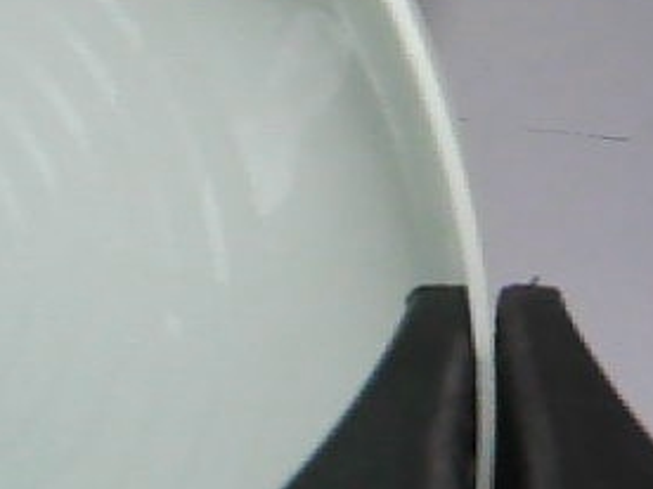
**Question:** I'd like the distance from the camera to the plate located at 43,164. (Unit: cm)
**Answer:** Close to 15.5 cm.

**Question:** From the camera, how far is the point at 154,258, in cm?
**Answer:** About 15.2 cm from the camera.

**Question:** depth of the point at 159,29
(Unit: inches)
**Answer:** Looks like 5.8 in.

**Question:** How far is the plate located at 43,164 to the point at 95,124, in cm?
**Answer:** roughly 0.9 cm

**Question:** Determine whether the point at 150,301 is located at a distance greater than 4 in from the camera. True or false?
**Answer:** True

